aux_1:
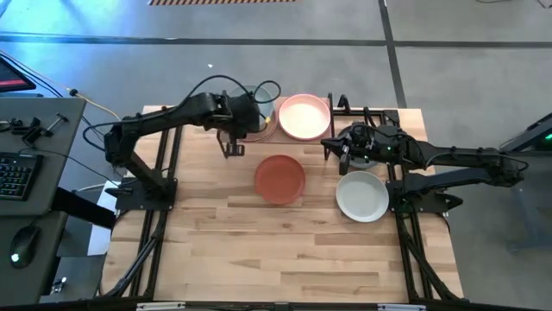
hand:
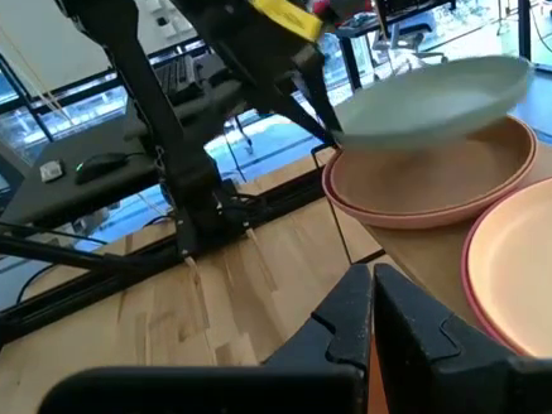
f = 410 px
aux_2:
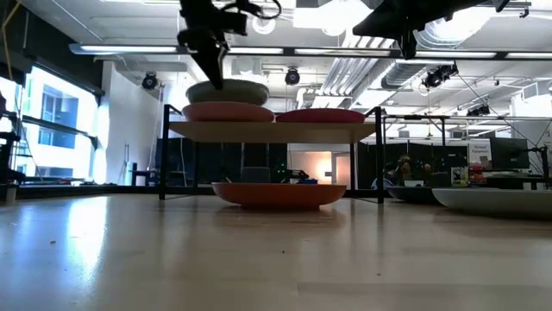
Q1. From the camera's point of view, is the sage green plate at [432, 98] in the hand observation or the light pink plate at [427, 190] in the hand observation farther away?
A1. sage green plate

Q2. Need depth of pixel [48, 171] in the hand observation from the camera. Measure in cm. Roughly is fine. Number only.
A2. 113

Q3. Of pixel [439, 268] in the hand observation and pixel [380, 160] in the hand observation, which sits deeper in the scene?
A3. pixel [380, 160] in the hand observation

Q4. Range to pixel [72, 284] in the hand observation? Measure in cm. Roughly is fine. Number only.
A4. 72

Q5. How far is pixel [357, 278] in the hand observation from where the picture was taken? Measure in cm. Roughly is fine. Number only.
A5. 9

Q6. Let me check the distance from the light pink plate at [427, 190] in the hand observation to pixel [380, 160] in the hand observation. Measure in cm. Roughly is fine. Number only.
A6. 7

